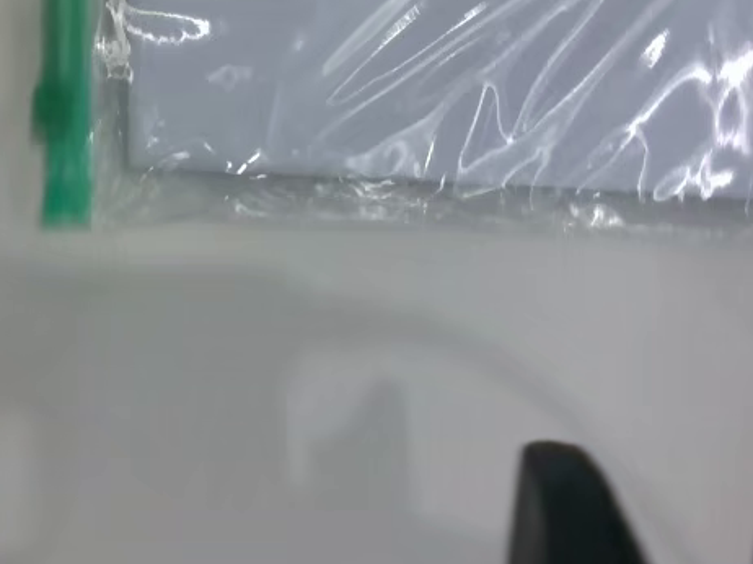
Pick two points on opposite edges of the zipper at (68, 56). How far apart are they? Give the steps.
Actual size: about 1.1 cm
Endpoints: (43, 56), (90, 56)
Size in pixels = 90 - 43 = 47 px
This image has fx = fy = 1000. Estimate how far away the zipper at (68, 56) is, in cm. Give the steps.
Distance from the camera = focal length * actual size / size in pixels = 1000 * 1.1 / 47 = 23.4 cm
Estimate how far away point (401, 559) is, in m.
0.25
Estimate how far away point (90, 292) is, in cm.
23.6
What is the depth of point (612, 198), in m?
0.26
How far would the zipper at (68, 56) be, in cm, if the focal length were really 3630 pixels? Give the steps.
Distance from the camera = focal length * actual size / size in pixels = 3630 * 1.1 / 47 = 85.0 cm
